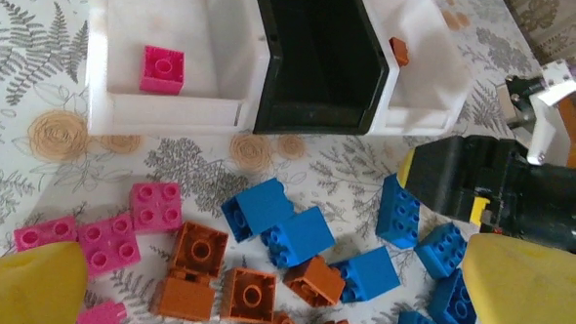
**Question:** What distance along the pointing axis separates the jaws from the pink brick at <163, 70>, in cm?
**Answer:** 22.5

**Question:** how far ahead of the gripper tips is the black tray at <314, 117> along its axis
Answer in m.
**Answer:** 0.226

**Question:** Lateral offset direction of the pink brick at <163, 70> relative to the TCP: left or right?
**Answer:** left

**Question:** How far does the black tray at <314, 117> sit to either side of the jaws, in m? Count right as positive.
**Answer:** +0.039

